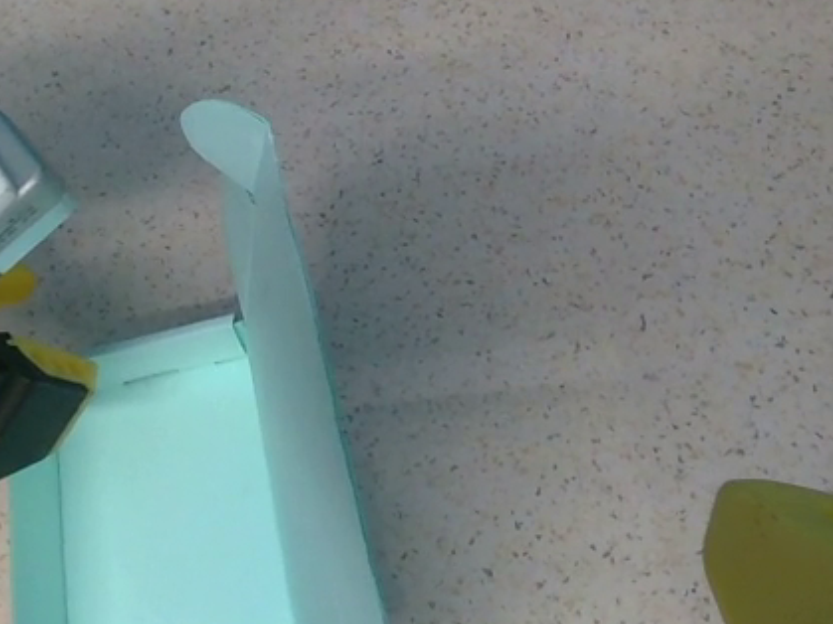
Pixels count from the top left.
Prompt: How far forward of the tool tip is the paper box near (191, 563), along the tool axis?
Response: 17.0 centimeters.

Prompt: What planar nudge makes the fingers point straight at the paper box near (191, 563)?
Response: Left: 5.2 centimeters and down: 20.6 centimeters.

